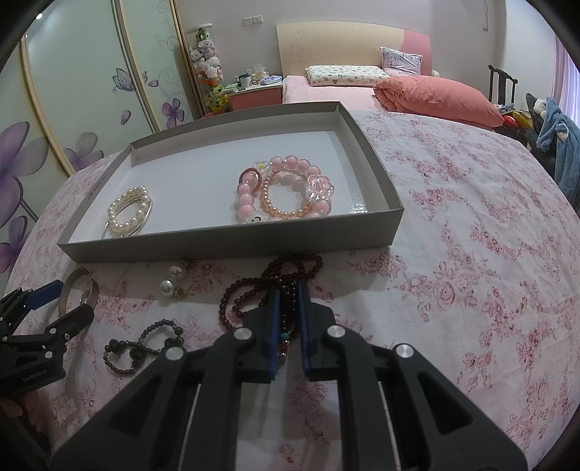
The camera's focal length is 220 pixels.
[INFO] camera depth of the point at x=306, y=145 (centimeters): 23.4
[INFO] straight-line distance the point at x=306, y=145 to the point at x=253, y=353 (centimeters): 22.0
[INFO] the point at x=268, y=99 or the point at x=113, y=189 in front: point at x=113, y=189
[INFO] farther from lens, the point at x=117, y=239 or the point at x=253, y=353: point at x=117, y=239
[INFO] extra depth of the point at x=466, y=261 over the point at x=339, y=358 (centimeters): 5.7
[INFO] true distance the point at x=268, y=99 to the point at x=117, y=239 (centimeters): 186.9
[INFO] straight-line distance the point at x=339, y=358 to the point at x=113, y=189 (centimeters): 33.8
